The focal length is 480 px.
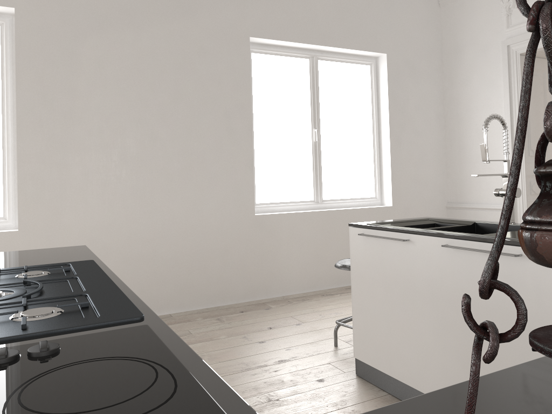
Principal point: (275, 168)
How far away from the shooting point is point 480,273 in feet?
6.57

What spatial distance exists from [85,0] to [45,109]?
1.00 m

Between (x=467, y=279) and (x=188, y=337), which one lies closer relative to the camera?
(x=467, y=279)

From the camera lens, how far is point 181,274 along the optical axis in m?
4.33

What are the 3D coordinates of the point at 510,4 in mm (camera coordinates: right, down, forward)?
(2502, -1755, 5091)

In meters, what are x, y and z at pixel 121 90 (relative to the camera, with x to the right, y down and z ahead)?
(-1.35, -0.68, 4.15)

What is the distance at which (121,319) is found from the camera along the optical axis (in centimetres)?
91

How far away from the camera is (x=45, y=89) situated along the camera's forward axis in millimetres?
3871

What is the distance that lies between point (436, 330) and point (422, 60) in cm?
426

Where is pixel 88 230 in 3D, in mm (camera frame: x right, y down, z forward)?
(-1569, 514, 3980)

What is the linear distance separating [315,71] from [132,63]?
202cm

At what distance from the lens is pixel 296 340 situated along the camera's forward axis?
342 centimetres

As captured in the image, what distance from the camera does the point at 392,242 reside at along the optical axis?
2486 millimetres

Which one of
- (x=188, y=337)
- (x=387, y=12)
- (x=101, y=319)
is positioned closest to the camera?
(x=101, y=319)

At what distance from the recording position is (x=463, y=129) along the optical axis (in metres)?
5.68

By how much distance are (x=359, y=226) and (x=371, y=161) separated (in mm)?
3041

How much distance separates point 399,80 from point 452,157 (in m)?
1.18

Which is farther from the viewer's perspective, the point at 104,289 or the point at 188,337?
the point at 188,337

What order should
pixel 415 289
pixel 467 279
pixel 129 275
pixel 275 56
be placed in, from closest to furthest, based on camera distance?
pixel 467 279, pixel 415 289, pixel 129 275, pixel 275 56

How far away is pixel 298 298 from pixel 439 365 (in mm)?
2503

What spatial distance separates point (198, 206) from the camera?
14.5 feet

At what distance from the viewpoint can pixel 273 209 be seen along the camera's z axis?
16.4ft

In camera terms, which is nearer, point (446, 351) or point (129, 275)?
point (446, 351)
